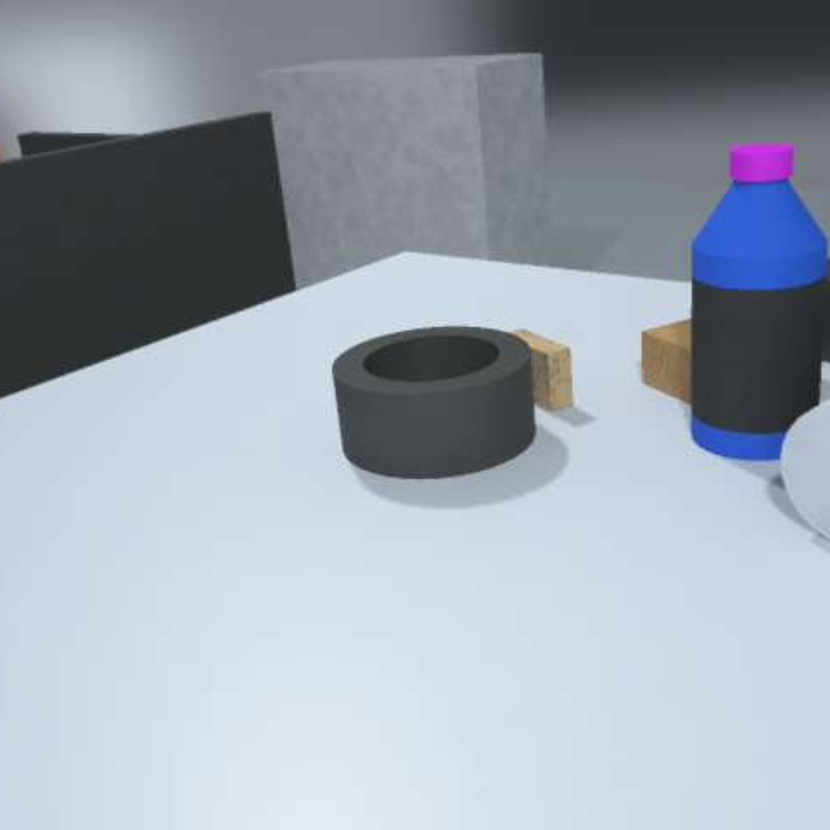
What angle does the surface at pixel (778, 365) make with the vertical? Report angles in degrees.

0°

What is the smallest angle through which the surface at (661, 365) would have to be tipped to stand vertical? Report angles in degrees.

0°

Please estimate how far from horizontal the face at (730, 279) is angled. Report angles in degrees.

90°

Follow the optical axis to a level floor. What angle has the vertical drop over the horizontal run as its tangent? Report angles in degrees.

22°

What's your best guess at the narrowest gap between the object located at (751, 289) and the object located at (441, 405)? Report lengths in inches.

3.3 inches

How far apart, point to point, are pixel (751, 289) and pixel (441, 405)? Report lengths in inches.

6.3 inches

